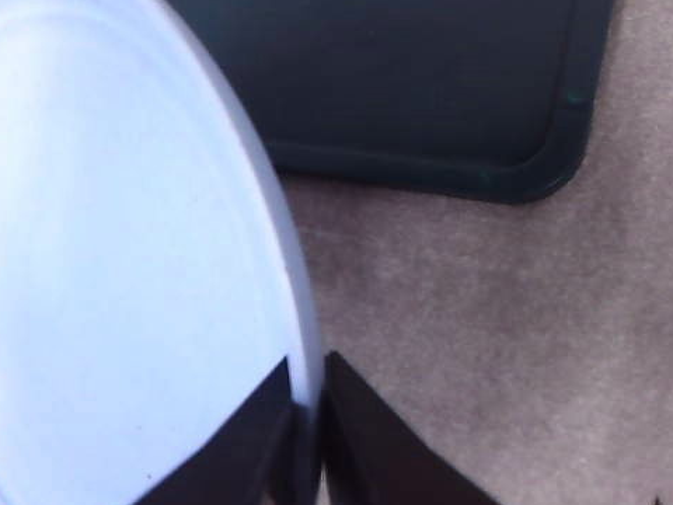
The point at (536, 279) sits 225 mm from the camera.
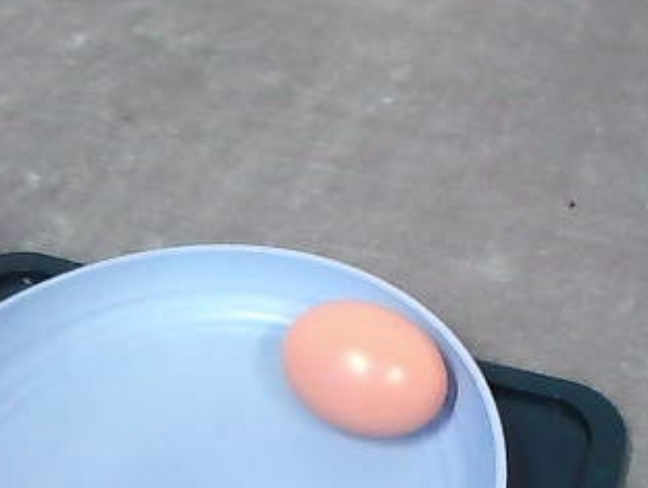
The point at (469, 386) sits 309 mm from the camera.
